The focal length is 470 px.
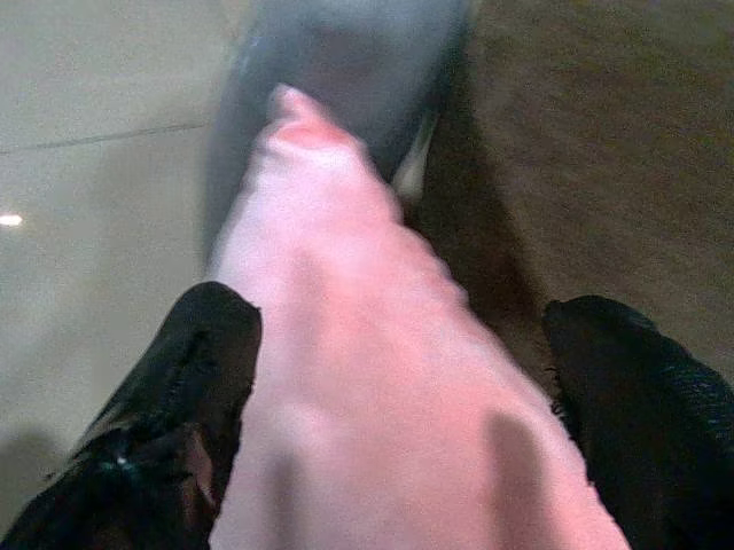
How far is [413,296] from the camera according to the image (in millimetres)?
192

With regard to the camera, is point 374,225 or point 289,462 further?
point 374,225

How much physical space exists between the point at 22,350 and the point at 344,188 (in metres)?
0.452

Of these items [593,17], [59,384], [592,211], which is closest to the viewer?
[592,211]

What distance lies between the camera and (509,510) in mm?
133

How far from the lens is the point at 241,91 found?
0.270m

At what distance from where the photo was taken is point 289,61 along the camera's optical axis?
23.3cm

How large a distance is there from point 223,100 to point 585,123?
0.209 m

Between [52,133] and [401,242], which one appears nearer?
[401,242]

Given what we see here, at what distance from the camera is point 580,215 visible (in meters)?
0.183

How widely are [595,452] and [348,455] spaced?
91 mm

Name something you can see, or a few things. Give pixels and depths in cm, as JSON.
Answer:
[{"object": "pink pillow", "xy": [367, 345], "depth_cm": 17.9}]

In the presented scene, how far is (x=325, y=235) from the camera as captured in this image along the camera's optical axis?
20.8 cm

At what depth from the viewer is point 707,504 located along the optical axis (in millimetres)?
61

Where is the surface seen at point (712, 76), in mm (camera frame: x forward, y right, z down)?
(197, 145, -83)

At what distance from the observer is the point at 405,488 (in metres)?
0.144

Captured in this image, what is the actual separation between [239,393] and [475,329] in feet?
0.411

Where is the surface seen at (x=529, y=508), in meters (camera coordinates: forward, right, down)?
(0.131, 0.045, 0.067)
